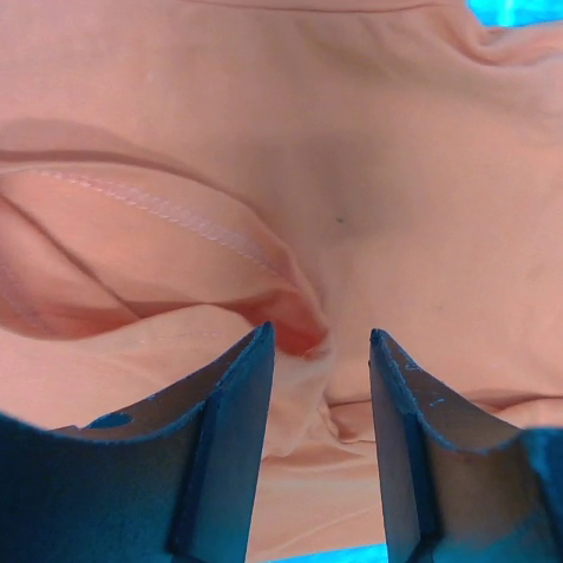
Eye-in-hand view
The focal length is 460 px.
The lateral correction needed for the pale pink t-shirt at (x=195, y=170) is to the left.
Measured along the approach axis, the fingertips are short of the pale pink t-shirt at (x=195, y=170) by 0.05 m.
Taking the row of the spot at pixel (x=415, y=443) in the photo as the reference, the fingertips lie above it.
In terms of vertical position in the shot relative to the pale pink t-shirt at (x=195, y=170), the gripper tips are further down.
